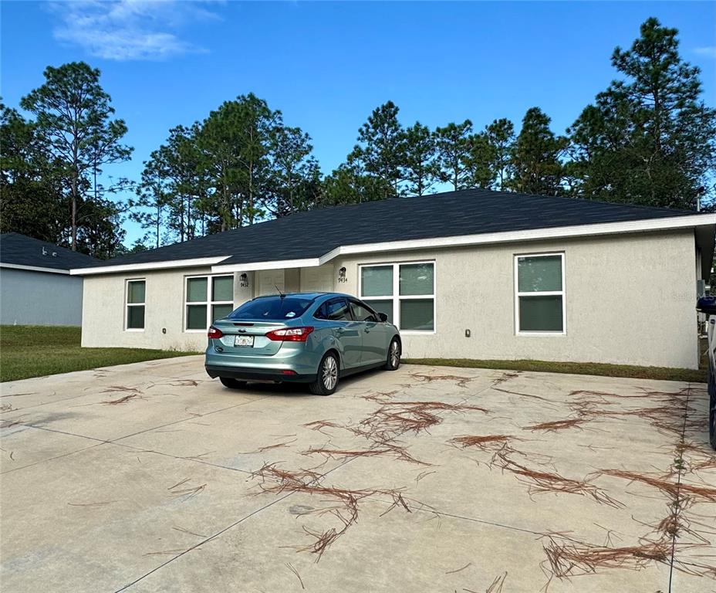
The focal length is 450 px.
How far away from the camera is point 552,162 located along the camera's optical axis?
104ft

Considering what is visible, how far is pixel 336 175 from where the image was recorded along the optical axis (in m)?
38.2

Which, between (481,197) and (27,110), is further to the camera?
(27,110)

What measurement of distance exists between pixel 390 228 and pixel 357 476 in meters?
9.82

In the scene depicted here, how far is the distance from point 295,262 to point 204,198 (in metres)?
32.6

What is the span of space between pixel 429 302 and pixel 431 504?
8.40 m

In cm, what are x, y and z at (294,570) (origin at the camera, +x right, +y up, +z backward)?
(-33, -143, -235)

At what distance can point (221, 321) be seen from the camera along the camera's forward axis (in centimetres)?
673

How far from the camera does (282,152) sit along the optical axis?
4009cm

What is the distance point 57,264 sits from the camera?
2331 centimetres

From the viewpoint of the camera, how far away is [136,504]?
317 cm

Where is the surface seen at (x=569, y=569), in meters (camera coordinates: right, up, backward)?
(1.11, -1.43, -2.35)

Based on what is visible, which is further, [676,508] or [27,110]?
[27,110]

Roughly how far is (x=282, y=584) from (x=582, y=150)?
1465 inches

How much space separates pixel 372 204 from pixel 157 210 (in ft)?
122

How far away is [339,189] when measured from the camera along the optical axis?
3516 cm

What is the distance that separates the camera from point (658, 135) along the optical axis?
3005 cm

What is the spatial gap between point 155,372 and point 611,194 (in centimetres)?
2970

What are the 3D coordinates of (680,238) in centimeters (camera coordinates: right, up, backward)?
(646, 116, -899)

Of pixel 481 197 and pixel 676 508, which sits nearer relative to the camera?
pixel 676 508

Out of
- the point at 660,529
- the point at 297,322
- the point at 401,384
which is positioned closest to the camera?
the point at 660,529

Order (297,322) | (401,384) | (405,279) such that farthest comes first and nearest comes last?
1. (405,279)
2. (401,384)
3. (297,322)

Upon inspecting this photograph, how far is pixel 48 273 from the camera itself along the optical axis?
2267 centimetres
